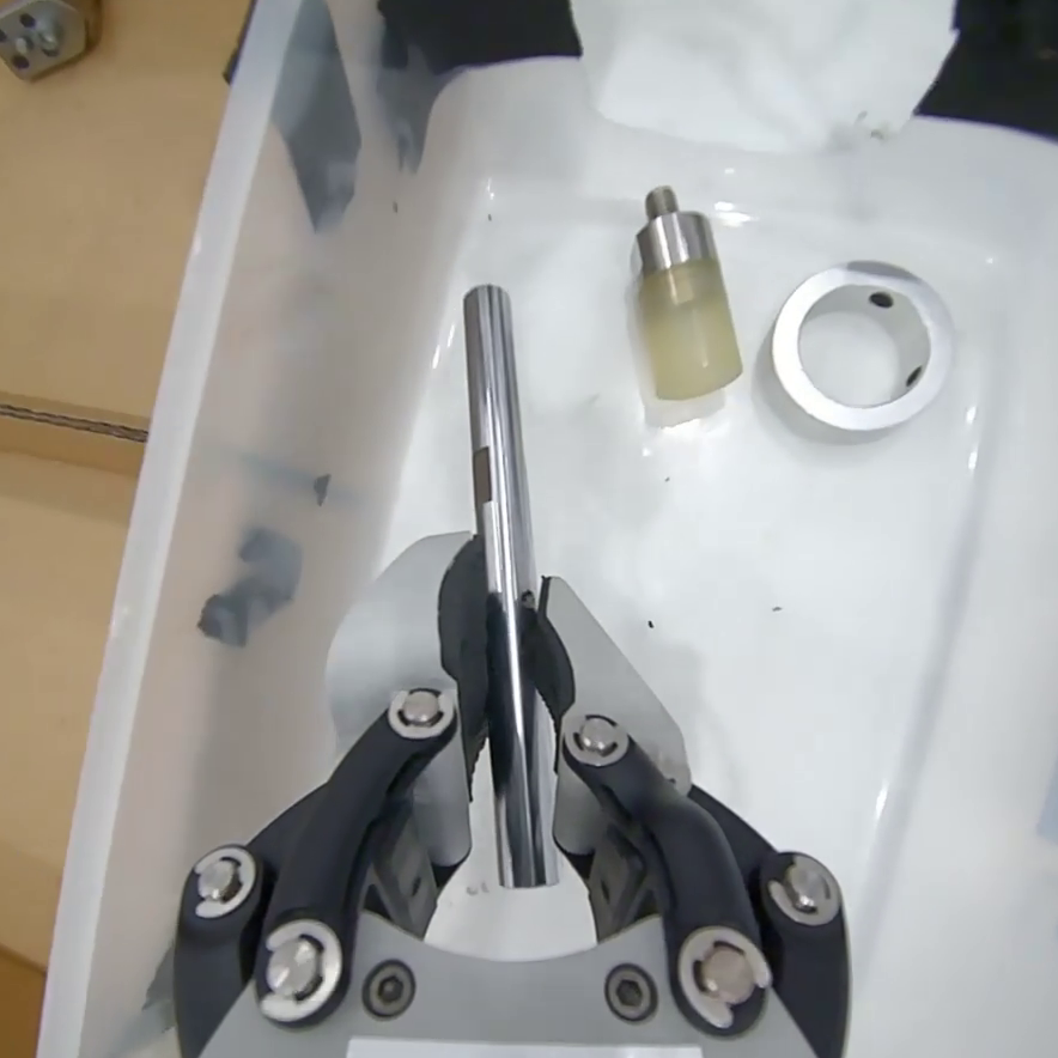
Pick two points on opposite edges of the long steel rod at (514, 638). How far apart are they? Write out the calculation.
True span: about 13.2 cm
Opposite edges: (493, 286), (529, 885)
Apparent span = sqrt((529 - 493)^2 + (885 - 286)^2) = 600 px
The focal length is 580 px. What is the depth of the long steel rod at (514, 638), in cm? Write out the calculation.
Distance from the camera = focal length * true span / apparent span = 580 * 13.2 / 600 = 12.8 cm
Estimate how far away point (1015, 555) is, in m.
0.163
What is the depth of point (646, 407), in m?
0.180
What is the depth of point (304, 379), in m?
0.136
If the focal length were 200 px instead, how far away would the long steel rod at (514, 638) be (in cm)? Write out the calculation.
Distance from the camera = focal length * true span / apparent span = 200 * 13.2 / 600 = 4.4 cm
